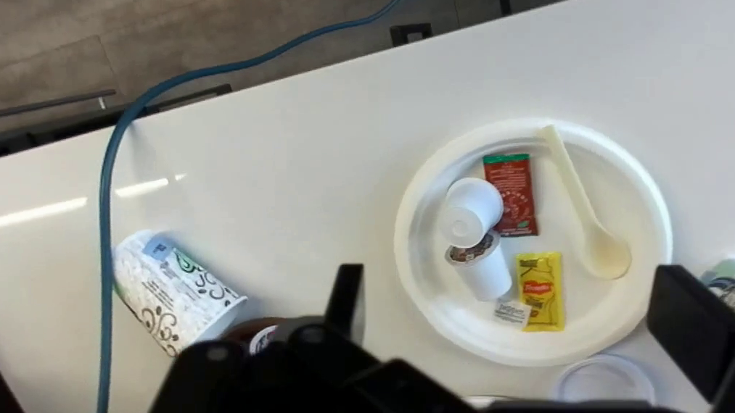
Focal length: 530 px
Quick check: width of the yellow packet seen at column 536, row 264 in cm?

About 3.6cm.

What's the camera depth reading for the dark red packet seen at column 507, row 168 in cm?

About 43.4cm.

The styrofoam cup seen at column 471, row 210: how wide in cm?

About 4.8cm.

